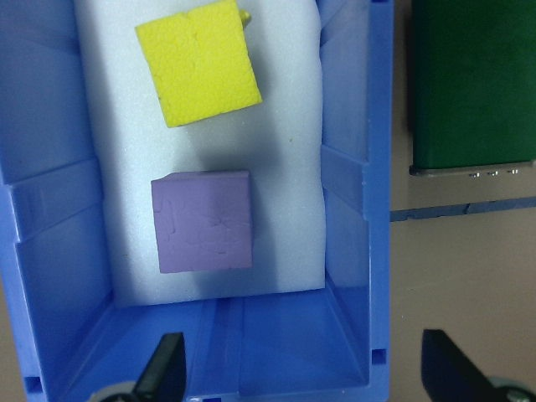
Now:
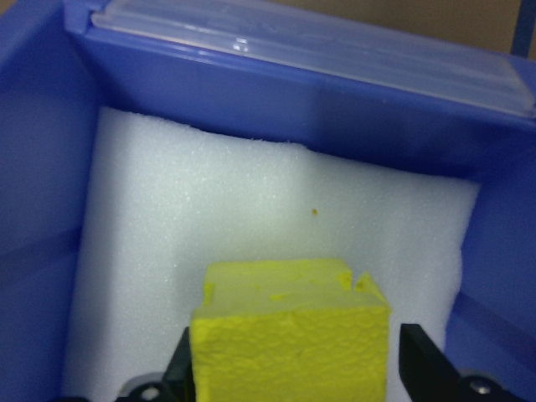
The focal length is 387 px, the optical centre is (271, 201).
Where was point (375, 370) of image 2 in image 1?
[242, 32]
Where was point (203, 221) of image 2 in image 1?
[149, 16]
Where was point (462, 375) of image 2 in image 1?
on the gripper
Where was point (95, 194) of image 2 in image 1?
[78, 12]
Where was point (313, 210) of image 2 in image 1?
out of view
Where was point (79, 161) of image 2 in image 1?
out of view
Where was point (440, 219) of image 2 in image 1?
out of view
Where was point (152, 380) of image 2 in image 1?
on the gripper
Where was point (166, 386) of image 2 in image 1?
on the gripper
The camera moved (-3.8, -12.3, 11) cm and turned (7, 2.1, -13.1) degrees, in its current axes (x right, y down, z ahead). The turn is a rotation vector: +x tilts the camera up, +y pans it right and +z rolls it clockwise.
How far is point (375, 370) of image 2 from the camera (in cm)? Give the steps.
Same point in image 1: (242, 32)
Lens distortion: small
Without the rotation = (242, 32) rotated by (-7, -2.1, 13.1) degrees = (262, 82)
Parallax in y = 82 - 370 = -288 px
Pixels from centre = 82 - 201 = -119 px
Depth = (focal length * move down - pixels from centre * move ahead) / parallax = (387 * (-12.3) - (-119) * 11) / (-288) = (-4760.1 - (-1309)) / (-288) = -3451.1 / (-288) = 12.0 cm
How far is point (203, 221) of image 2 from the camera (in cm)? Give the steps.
Same point in image 1: (149, 16)
Lens distortion: small
Without the rotation = (149, 16) rotated by (-7, -2.1, 13.1) degrees = (178, 46)
Parallax in y = 46 - 221 = -175 px
Pixels from centre = 46 - 201 = -155 px
Depth = (focal length * move down - pixels from centre * move ahead) / parallax = (387 * (-12.3) - (-155) * 11) / (-175) = (-4760.1 - (-1705)) / (-175) = -3055.1 / (-175) = 17.5 cm
